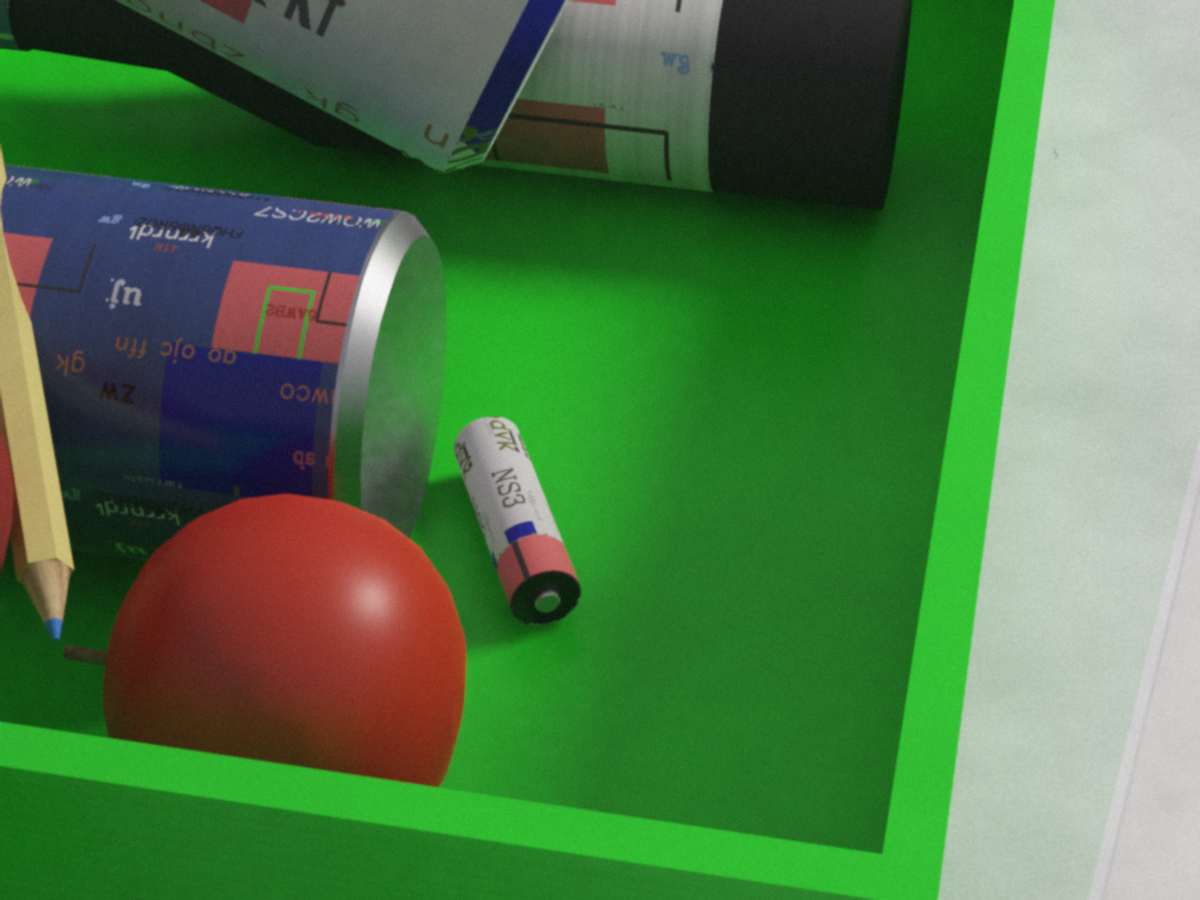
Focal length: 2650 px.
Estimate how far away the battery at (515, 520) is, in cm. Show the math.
Real size ≈ 1.4 cm
Opposite edges: (483, 533), (548, 508)
Apparent size = √((548 - 483)² + (533 - 508)²) = 70 px
Depth = focal length × real size / apparent size = 2650 × 1.4 / 70 = 53.0 cm
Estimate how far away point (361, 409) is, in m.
0.483
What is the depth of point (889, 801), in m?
0.485
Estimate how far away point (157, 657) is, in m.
0.435
